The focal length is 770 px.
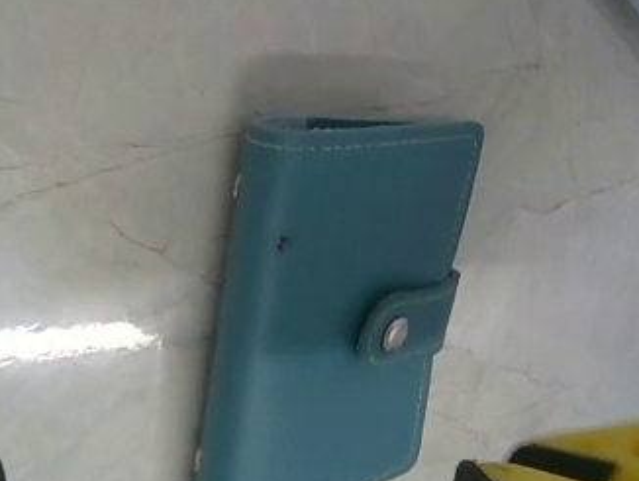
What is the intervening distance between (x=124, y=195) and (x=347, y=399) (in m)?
0.080

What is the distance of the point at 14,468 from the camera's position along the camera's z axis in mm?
168

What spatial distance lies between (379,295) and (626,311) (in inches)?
6.80

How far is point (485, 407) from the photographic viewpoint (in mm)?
285

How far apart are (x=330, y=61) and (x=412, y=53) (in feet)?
0.090

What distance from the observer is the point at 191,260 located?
0.179 meters

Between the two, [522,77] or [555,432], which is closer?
[522,77]

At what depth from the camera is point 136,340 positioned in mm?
177

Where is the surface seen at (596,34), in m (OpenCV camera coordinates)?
(0.086, -0.065, 0.249)

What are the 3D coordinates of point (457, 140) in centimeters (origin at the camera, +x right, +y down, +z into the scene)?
(3.3, -2.5, 19.4)

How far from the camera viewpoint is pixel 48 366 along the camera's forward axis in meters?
0.164

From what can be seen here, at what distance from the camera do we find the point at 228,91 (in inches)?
6.67

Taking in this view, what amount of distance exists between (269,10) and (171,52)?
0.026 m

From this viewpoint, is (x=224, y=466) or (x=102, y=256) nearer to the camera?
(x=102, y=256)

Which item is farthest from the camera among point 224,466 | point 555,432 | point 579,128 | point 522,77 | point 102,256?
point 555,432

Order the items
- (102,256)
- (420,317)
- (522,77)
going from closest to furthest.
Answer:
(102,256) < (420,317) < (522,77)

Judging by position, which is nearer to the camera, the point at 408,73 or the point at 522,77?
the point at 408,73

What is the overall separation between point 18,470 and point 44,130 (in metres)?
0.078

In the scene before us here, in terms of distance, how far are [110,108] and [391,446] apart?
0.417ft

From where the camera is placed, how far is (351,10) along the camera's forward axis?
0.184 meters

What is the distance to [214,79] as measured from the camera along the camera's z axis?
16.6cm

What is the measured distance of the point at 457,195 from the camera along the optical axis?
0.663 ft

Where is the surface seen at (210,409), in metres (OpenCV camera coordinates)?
(-0.026, 0.040, 0.184)
